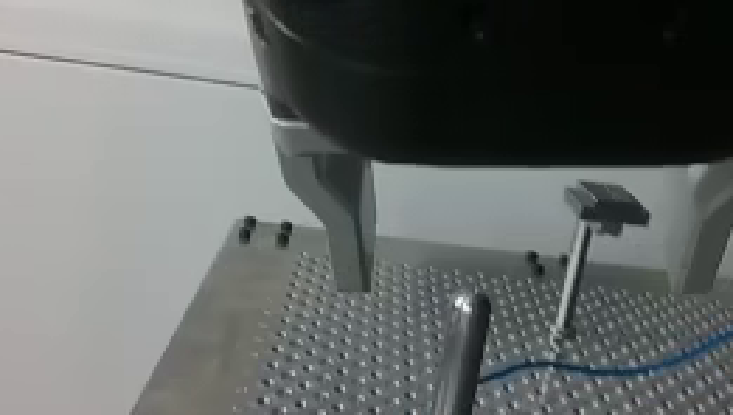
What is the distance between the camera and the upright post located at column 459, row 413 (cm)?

24.0 centimetres.

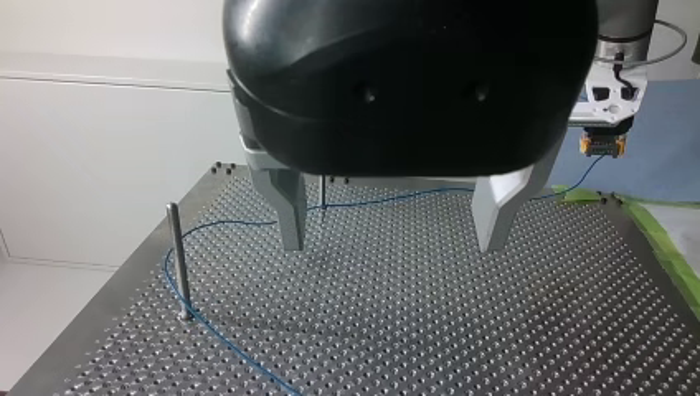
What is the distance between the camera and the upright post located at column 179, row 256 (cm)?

58.3 centimetres.

